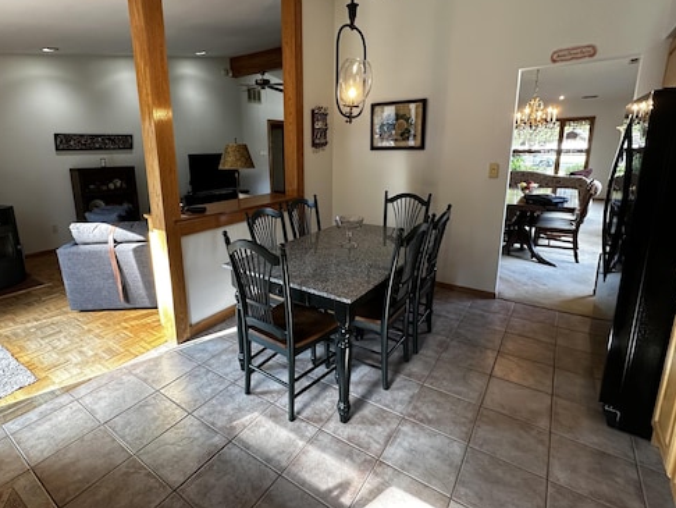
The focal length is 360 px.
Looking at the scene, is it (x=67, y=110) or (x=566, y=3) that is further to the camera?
(x=67, y=110)

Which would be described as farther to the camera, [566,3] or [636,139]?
[566,3]

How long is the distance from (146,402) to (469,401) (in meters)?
1.85

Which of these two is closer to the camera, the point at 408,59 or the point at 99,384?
the point at 99,384

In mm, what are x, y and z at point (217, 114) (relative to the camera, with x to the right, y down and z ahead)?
(-2290, -2643, 6427)

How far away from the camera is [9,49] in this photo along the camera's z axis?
4005 mm

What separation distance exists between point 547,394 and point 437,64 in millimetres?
2737

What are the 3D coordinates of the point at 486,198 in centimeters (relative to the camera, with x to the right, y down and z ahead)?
(131, -52, 337)

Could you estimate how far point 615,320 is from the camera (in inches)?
78.1

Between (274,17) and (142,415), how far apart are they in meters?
3.98

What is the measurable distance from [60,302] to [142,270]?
3.68 feet

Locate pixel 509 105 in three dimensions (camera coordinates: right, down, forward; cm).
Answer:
(142, -126, 309)

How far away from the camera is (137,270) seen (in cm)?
311

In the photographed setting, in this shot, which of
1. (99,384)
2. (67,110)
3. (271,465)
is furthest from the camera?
(67,110)

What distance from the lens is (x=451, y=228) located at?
364 centimetres

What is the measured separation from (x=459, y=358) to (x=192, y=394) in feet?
5.75

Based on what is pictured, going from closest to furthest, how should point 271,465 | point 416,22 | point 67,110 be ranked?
1. point 271,465
2. point 416,22
3. point 67,110

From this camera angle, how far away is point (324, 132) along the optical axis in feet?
12.5

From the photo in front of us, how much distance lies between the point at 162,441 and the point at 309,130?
9.55 feet

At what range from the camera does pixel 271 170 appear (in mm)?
6857

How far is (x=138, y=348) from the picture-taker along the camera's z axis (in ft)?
8.67

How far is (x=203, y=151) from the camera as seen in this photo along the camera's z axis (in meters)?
6.39

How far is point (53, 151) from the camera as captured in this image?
4.82 metres
